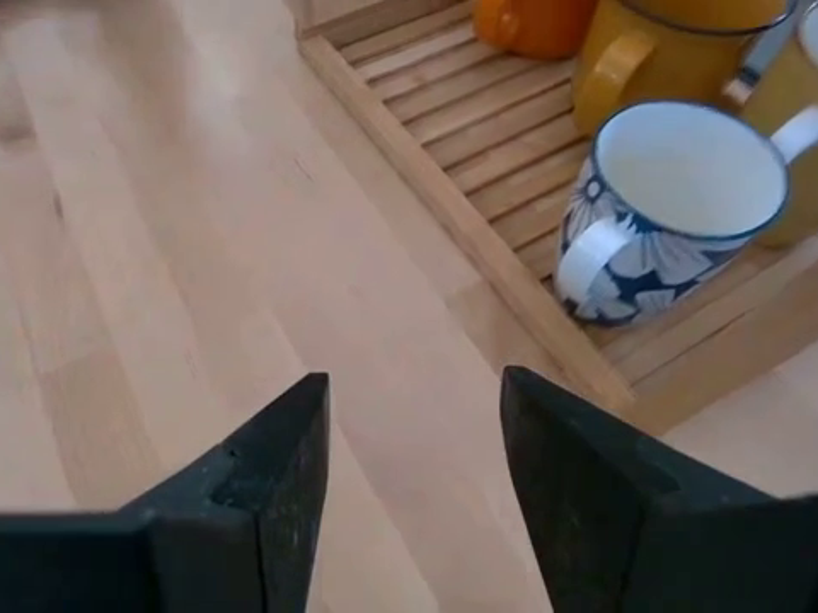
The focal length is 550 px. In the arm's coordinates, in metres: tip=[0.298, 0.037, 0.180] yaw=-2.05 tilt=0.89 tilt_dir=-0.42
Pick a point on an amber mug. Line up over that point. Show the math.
Amber mug: pixel (535, 28)
Where the gripper would land: (416, 538)
Error right in the image: about 0.108 m
Error up in the image: about 0.362 m
Image right, in the arm's axes = (cos(yaw), sin(yaw)) = (cos(-2.05), sin(-2.05)) = (-0.461, -0.887)
Image up, in the arm's axes = (-sin(yaw), cos(yaw)) = (0.887, -0.461)
Move = error right * image right + error up * image up = 0.108 * (-0.461, -0.887) + 0.362 * (0.887, -0.461) = (0.271, -0.263) m
New position = tip + move = (0.298, 0.037) + (0.271, -0.263) = (0.569, -0.226) m
Distance to move = sqrt(0.271^2 + (-0.263)^2) = 0.378 m
Lined up before moving (within 0.02 m)? 0.378 >= 0.02, so no
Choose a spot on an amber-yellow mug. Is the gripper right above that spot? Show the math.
Amber-yellow mug: pixel (667, 45)
Where the gripper would land: (416, 538)
Error right in the image: about 0.162 m
Error up in the image: about 0.263 m
Image right, in the arm's axes = (cos(yaw), sin(yaw)) = (cos(-2.05), sin(-2.05)) = (-0.461, -0.887)
Image up, in the arm's axes = (-sin(yaw), cos(yaw)) = (0.887, -0.461)
Move = error right * image right + error up * image up = 0.162 * (-0.461, -0.887) + 0.263 * (0.887, -0.461) = (0.159, -0.265) m
New position = tip + move = (0.298, 0.037) + (0.159, -0.265) = (0.457, -0.228) m
Distance to move = sqrt(0.159^2 + (-0.265)^2) = 0.309 m
Lined up (within 0.02 m)? 0.309 >= 0.02, so no
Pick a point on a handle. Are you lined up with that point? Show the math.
Handle: pixel (604, 239)
Where the gripper would land: (416, 538)
Error right in the image: about 0.088 m
Error up in the image: about 0.111 m
Image right, in the arm's axes = (cos(yaw), sin(yaw)) = (cos(-2.05), sin(-2.05)) = (-0.461, -0.887)
Image up, in the arm's axes = (-sin(yaw), cos(yaw)) = (0.887, -0.461)
Move = error right * image right + error up * image up = 0.088 * (-0.461, -0.887) + 0.111 * (0.887, -0.461) = (0.058, -0.129) m
New position = tip + move = (0.298, 0.037) + (0.058, -0.129) = (0.356, -0.092) m
Distance to move = sqrt(0.058^2 + (-0.129)^2) = 0.141 m
Lined up (within 0.02 m)? 0.141 >= 0.02, so no
